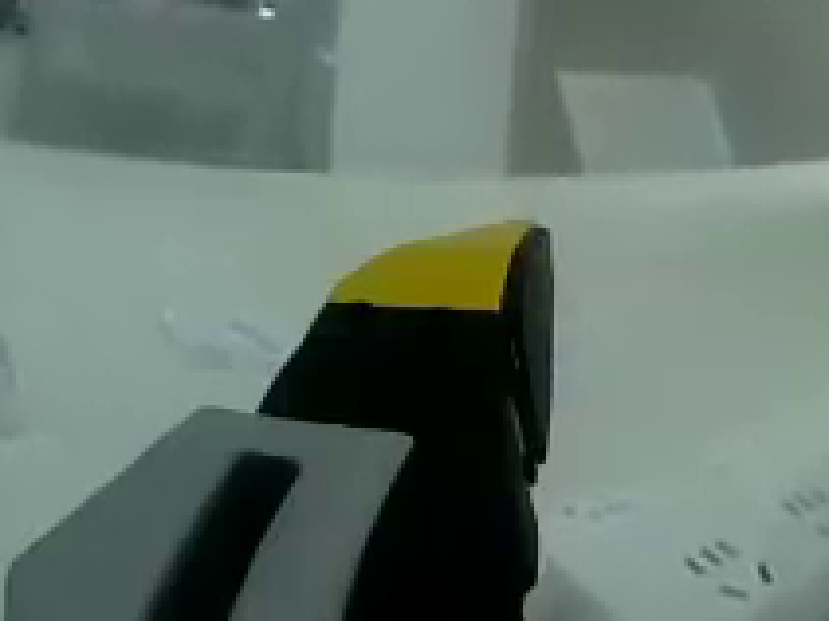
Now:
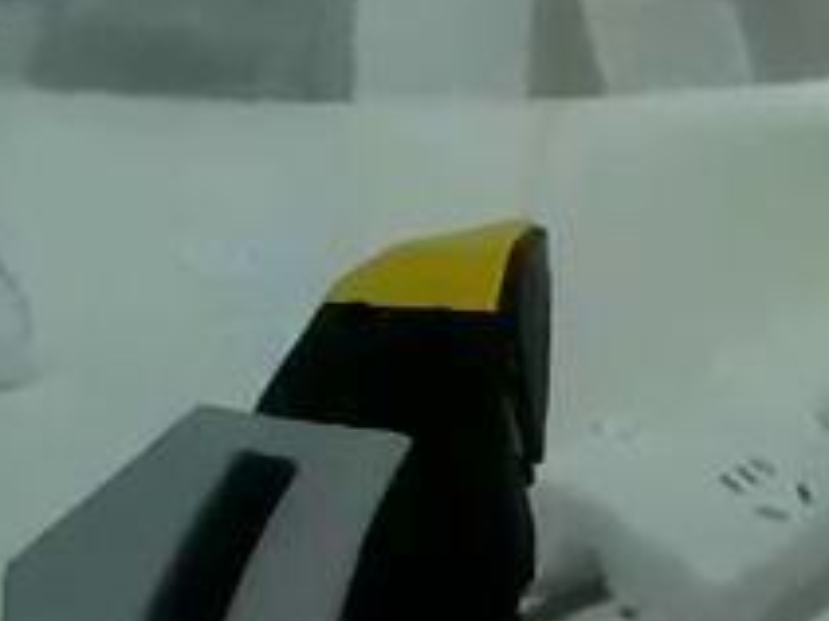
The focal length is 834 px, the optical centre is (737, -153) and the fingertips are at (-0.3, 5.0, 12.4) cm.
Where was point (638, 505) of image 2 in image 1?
[606, 583]
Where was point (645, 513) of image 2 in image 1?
[613, 590]
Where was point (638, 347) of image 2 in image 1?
[611, 431]
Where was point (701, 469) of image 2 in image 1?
[668, 551]
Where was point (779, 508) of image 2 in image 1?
[741, 588]
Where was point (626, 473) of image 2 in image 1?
[596, 553]
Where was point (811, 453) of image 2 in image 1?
[773, 537]
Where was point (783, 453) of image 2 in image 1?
[747, 537]
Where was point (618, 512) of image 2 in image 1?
[587, 590]
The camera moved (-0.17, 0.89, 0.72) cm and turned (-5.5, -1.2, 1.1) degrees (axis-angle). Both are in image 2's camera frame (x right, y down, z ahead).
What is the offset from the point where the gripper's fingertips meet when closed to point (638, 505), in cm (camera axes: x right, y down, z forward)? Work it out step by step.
Match in image 1: (606, 583)
Lens distortion: too large to triangulate
Depth ≈ 15.9 cm
Right of the camera ≈ -2.5 cm
Down from the camera ≈ 16.4 cm
From the fingertips = (right, down, depth) − fingertips = (-2.5, 16.4, 15.9) − (-0.3, 5.0, 12.4) = (-2.2, 11.4, 3.5) cm
If I closed now, would that point be between the fingertips? no
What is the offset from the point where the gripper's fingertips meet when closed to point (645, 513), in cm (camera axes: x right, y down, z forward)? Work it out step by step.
Match in image 1: (613, 590)
Lens distortion: too large to triangulate
Depth ≈ 15.6 cm
Right of the camera ≈ -2.3 cm
Down from the camera ≈ 16.4 cm
From the fingertips = (right, down, depth) − fingertips = (-2.3, 16.4, 15.6) − (-0.3, 5.0, 12.4) = (-2.0, 11.4, 3.2) cm
If I closed now, would that point be between the fingertips? no
